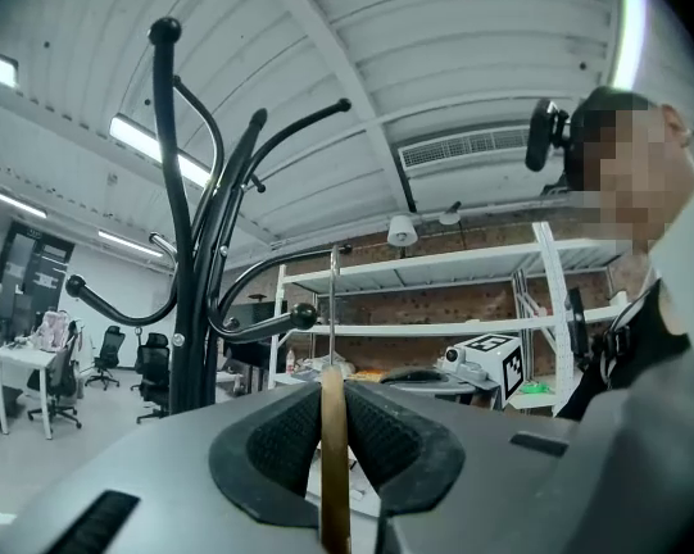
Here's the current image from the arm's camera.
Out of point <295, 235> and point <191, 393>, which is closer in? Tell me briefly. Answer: Point <191, 393> is closer to the camera.
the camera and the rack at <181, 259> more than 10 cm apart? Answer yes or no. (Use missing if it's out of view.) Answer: Yes.
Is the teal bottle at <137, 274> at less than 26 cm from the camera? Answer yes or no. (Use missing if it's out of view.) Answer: missing
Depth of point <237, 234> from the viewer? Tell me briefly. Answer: About 265 cm.
